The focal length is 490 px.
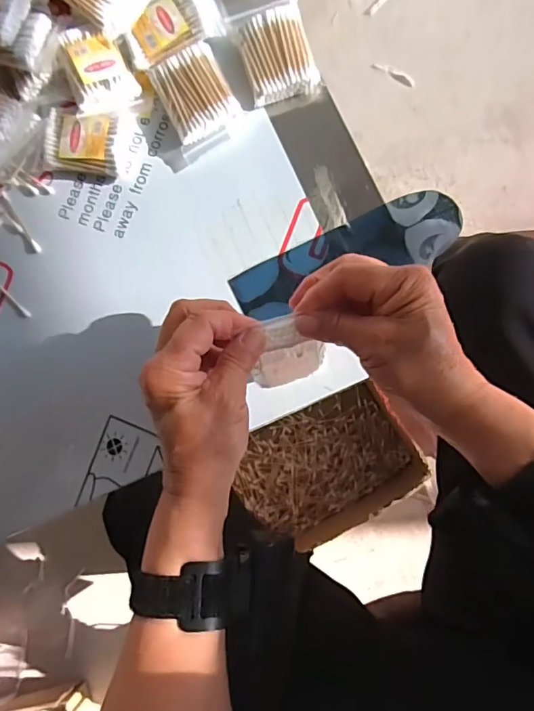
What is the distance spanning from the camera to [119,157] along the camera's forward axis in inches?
17.10

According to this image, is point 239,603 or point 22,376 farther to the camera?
point 22,376

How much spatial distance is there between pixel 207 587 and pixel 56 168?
377 mm

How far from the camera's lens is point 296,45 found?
0.421 metres

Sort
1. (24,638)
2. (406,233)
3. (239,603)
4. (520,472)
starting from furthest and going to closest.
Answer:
(24,638)
(406,233)
(239,603)
(520,472)

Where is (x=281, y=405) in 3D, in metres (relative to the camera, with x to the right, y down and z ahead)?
(0.012, 0.041, 0.411)

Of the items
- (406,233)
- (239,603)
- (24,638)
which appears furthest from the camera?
(24,638)

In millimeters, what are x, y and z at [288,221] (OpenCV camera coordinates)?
(18, -115, 423)

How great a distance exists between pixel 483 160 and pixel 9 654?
47.66 inches

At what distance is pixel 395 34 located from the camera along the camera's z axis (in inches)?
35.68

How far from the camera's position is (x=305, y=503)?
0.808m

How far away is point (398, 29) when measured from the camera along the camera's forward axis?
2.974ft

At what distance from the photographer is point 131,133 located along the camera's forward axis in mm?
448

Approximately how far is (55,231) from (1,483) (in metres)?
0.229

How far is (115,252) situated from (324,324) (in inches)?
9.02

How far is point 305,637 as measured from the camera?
0.396m

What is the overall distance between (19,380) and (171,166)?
23.4cm

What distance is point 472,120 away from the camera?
87.9cm

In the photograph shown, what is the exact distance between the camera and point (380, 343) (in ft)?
0.924

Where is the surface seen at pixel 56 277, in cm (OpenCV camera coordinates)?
(-19.0, -7.0, 44.6)

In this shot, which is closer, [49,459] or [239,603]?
[239,603]

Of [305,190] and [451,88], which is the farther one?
[451,88]

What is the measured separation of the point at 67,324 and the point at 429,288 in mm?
316
